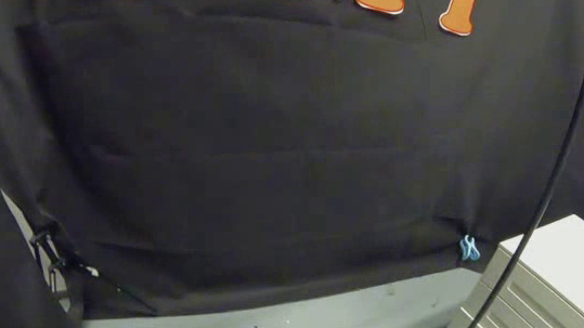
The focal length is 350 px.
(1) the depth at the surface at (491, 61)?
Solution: Around 82.7 cm
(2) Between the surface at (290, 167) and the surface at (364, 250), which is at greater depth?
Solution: The surface at (364, 250)
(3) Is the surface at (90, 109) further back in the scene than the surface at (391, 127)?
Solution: No
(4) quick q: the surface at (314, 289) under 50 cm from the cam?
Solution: No
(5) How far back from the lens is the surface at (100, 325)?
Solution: Around 84.1 cm
